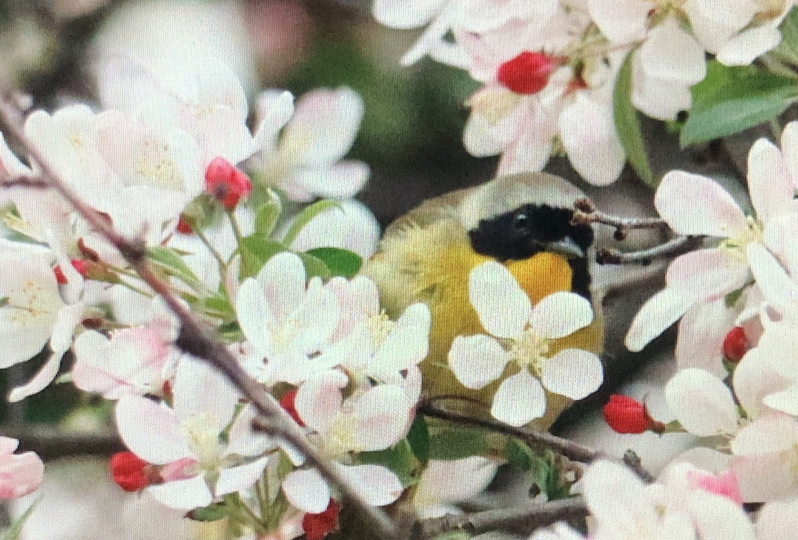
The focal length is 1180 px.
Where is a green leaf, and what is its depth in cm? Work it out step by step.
Position in the image: (630, 122)
Edges: (626, 55), (647, 184)
Apparent size = √((647 − 626)² + (184 − 55)²) = 131 px
Actual size ≈ 3.1 cm
Depth = focal length × actual size ÷ apparent size = 1180 × 3.1 ÷ 131 = 27.9 cm
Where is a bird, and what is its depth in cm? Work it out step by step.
Position in the image: (479, 239)
Edges: (421, 363), (579, 191)
Apparent size = √((579 − 421)² + (363 − 191)²) = 234 px
Actual size ≈ 5.8 cm
Depth = focal length × actual size ÷ apparent size = 1180 × 5.8 ÷ 234 = 29.2 cm
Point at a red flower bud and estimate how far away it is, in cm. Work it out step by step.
Position in the image: (527, 72)
Edges: (498, 80), (561, 62)
Apparent size = √((561 − 498)² + (80 − 62)²) = 66 px
Actual size ≈ 1.5 cm
Depth = focal length × actual size ÷ apparent size = 1180 × 1.5 ÷ 66 = 26.8 cm
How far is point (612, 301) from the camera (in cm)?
28.0
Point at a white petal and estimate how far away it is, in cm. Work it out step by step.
Position in the image: (697, 205)
Edges: (657, 188), (747, 226)
Apparent size = √((747 − 657)² + (226 − 188)²) = 98 px
Actual size ≈ 2.2 cm
Depth = focal length × actual size ÷ apparent size = 1180 × 2.2 ÷ 98 = 26.5 cm
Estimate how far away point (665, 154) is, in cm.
28.0
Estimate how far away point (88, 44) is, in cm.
29.2
